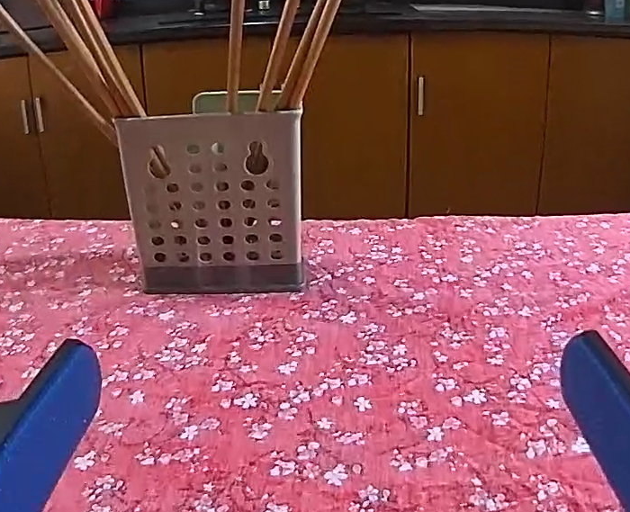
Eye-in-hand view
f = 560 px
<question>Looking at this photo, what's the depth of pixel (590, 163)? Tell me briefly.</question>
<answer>Relative to the camera, pixel (590, 163) sits at a depth of 157.1 centimeters.</answer>
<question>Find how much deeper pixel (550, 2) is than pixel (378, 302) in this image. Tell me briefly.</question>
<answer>From the camera, pixel (550, 2) is more distant than pixel (378, 302) by 143.0 centimeters.</answer>
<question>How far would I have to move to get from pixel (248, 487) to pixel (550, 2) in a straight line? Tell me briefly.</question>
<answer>Straight-line distance, pixel (248, 487) to pixel (550, 2): 213.5 centimeters.</answer>
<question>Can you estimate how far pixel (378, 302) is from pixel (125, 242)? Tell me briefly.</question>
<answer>Between pixel (125, 242) and pixel (378, 302), the distance is 24.8 centimeters.</answer>
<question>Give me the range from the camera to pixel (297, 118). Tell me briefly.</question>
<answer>The range from the camera to pixel (297, 118) is 36.9 centimeters.</answer>
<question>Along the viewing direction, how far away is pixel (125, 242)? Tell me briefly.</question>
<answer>The depth of pixel (125, 242) is 50.6 centimeters.</answer>
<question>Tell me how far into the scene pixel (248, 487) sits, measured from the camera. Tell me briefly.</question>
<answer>The camera sees pixel (248, 487) at a depth of 26.0 centimeters.</answer>
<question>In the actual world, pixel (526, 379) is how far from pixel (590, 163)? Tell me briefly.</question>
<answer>Pixel (590, 163) lies at a distance from pixel (526, 379) of about 149.1 centimeters.</answer>
